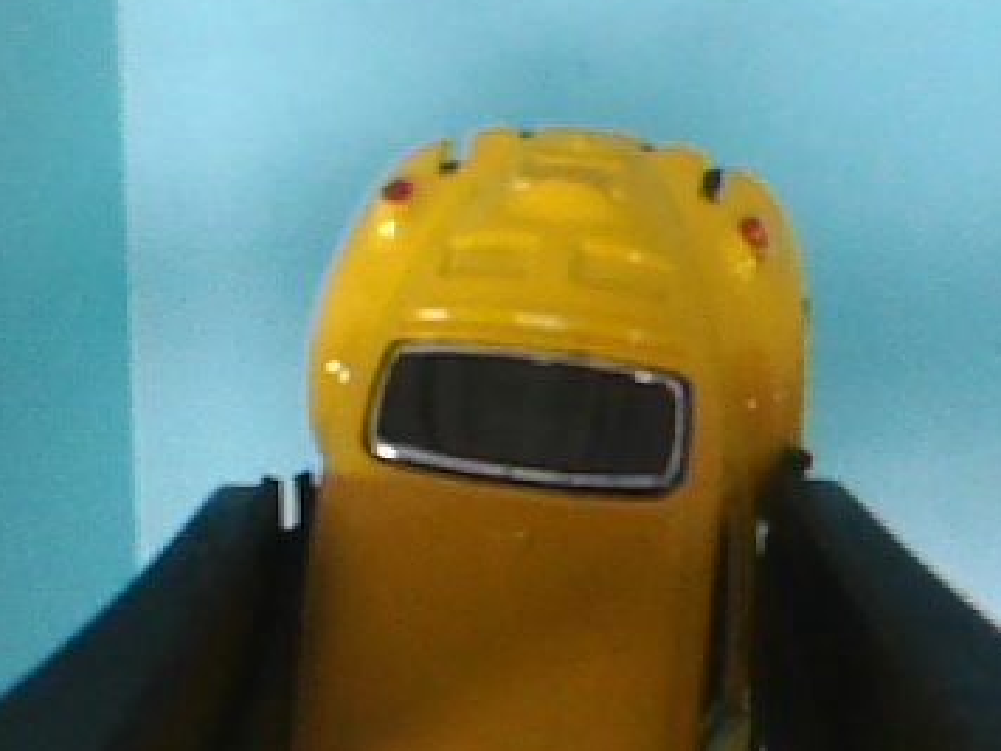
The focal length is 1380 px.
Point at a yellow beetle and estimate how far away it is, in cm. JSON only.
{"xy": [558, 352], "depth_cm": 11.0}
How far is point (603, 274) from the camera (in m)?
0.113
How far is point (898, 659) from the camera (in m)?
0.086
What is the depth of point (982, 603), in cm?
23.4
